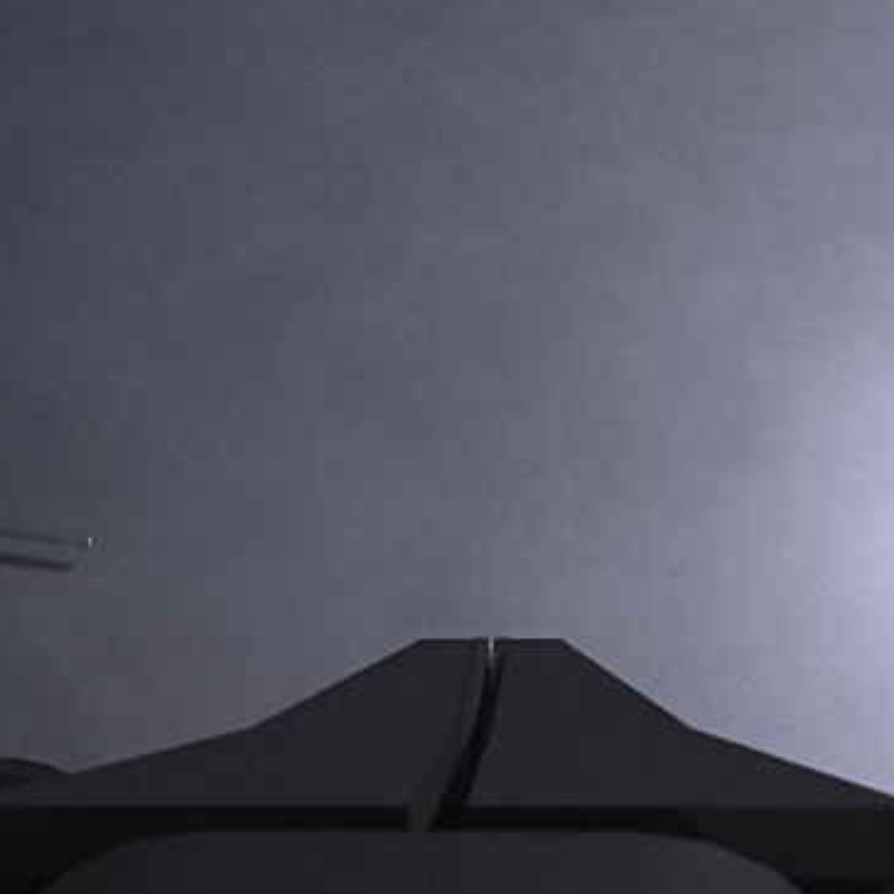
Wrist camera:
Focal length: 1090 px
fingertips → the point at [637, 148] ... 41.7 cm
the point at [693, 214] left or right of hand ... Right
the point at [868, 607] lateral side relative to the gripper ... Right
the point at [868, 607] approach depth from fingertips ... 20.7 cm
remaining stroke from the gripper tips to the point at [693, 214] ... 37.4 cm
